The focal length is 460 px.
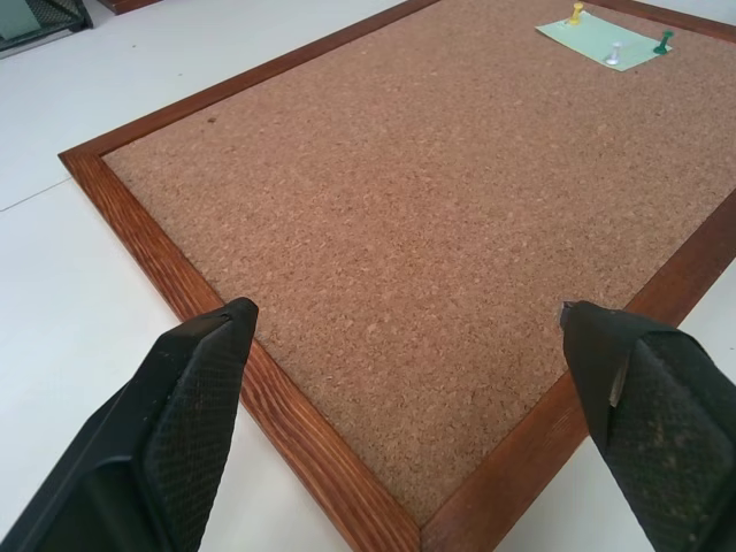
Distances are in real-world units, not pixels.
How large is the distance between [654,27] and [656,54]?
44 mm

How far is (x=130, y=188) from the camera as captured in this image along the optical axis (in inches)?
9.47

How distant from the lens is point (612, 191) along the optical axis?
21.4 cm

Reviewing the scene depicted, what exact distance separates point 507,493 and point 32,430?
17.5cm

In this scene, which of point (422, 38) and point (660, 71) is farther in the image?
point (422, 38)

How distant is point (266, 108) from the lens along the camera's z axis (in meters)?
0.281

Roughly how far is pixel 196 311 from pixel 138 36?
1.086ft

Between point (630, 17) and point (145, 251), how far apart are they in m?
0.369

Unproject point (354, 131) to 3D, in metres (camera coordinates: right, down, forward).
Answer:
(-0.008, -0.084, 0.258)

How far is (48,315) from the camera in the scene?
0.201 m

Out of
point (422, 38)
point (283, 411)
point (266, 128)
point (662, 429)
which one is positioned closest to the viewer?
point (662, 429)

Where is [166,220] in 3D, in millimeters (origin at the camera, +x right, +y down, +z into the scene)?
(-101, -29, 223)

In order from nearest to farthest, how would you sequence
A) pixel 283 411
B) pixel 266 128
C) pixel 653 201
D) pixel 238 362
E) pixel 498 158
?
pixel 238 362, pixel 283 411, pixel 653 201, pixel 498 158, pixel 266 128

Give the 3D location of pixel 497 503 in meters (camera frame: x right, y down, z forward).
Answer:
(0.039, 0.069, 0.137)

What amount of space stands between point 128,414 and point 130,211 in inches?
7.75

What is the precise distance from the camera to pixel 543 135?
245 mm

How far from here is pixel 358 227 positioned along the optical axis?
0.211 meters

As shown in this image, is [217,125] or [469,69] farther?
[469,69]

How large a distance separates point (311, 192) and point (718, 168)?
0.202 metres

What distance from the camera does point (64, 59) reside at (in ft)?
1.213

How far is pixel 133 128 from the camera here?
276 millimetres

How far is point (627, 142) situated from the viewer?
0.237 m
